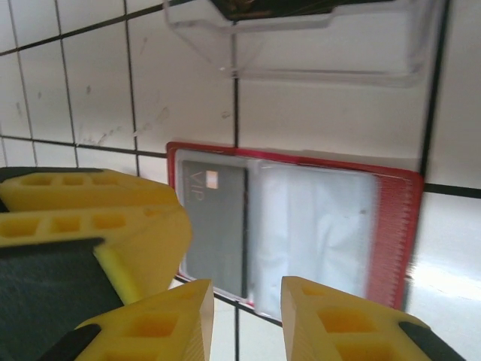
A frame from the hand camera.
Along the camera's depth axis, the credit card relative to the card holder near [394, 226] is farther.
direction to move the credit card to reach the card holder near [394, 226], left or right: right
